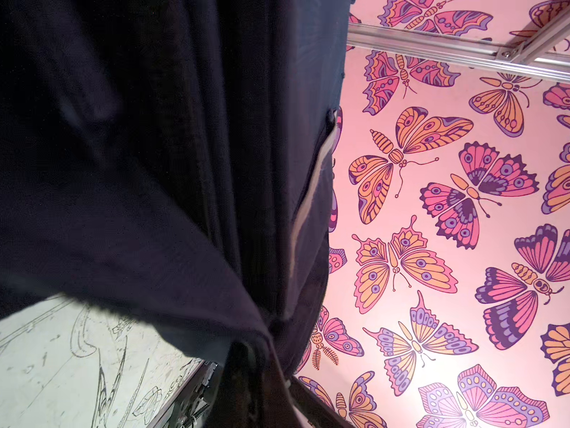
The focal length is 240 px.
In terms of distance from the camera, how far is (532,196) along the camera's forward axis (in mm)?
599

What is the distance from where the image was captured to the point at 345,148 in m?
0.670

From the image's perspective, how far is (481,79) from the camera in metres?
0.612

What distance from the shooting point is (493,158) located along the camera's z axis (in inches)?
24.03

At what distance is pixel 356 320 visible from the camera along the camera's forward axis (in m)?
0.672

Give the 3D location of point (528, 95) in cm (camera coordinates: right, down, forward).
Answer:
(52.4, -24.4, 59.6)

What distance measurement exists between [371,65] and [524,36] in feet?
0.920

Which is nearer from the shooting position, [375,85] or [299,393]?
[299,393]

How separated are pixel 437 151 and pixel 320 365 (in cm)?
60.2

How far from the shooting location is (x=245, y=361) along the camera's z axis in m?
0.073

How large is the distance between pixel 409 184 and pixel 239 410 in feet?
2.208

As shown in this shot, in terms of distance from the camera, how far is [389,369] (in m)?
0.658

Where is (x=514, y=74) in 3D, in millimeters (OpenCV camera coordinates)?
(502, -290, 600)

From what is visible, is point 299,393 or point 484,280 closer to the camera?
point 299,393

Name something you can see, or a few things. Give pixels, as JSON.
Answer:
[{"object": "backpack", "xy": [108, 185]}]

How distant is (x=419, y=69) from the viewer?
634 millimetres

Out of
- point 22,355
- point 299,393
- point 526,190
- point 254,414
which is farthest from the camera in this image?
point 526,190

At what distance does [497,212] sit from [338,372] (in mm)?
531
